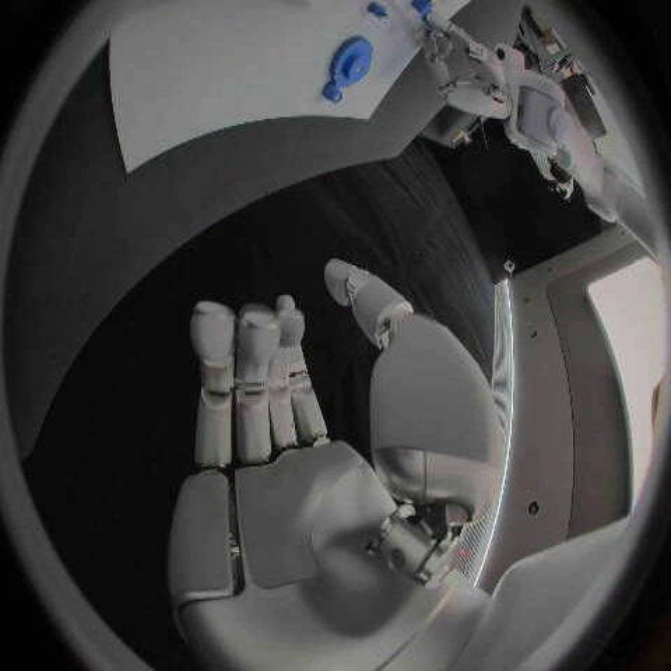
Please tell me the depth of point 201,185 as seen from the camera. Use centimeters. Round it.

16

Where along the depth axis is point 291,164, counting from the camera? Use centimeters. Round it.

27

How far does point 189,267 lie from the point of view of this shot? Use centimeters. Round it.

23

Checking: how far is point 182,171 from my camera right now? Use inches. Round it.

5

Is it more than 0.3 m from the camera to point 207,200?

no

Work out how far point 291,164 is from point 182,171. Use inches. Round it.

8

